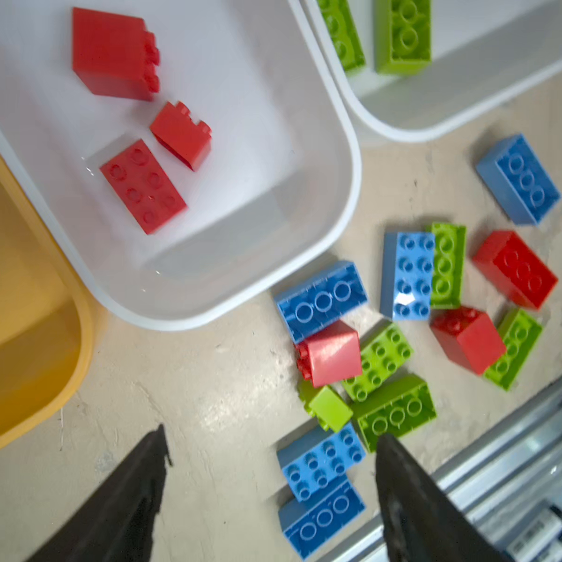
Q1. To head to the red lego at 116,61, should the blue brick at 509,168 move down or up in the image?
A1. up

Q2. As the image shows it, is the blue brick at 509,168 left or right of the red lego at 116,61?
A2. right

